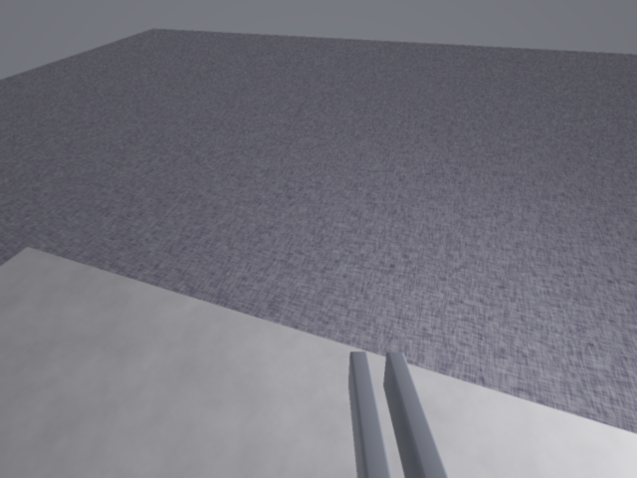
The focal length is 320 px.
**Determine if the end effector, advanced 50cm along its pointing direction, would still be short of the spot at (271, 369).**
no

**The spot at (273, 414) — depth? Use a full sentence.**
The distance from the camera to the spot at (273, 414) comes out to 38.0cm.

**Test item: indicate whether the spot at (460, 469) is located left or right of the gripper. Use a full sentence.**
In this image, the spot at (460, 469) sits on the gripper's right.

